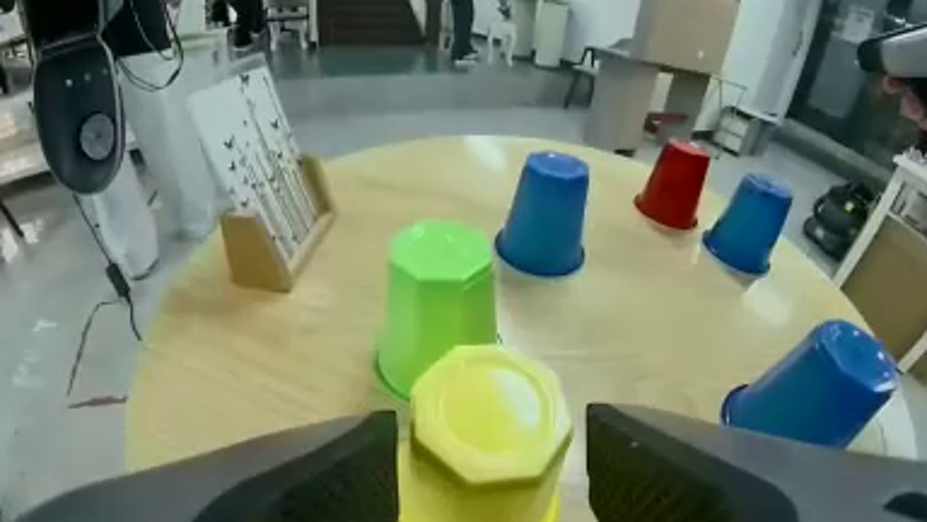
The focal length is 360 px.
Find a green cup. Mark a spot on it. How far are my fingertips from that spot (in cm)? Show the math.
Where the fingertips would meet: pixel (506, 405), depth ~ 11.0 cm
Green cup: pixel (435, 305), depth ~ 14.7 cm
Ahead = object depth - fingertip depth = 14.7 - 11.0 = 3.7 cm
Right of the fingertips ~ -2.7 cm
Down from the fingertips ~ -2.5 cm
Total distance = sqrt(ahead**2 + right**2 + down**2) = sqrt(3.7**2 + (-2.7)**2 + (-2.5)**2) = 5.2 cm
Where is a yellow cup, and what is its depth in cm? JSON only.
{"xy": [486, 457], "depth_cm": 8.2}
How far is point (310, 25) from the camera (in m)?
3.333
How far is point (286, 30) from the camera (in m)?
3.308
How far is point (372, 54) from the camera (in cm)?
336.4
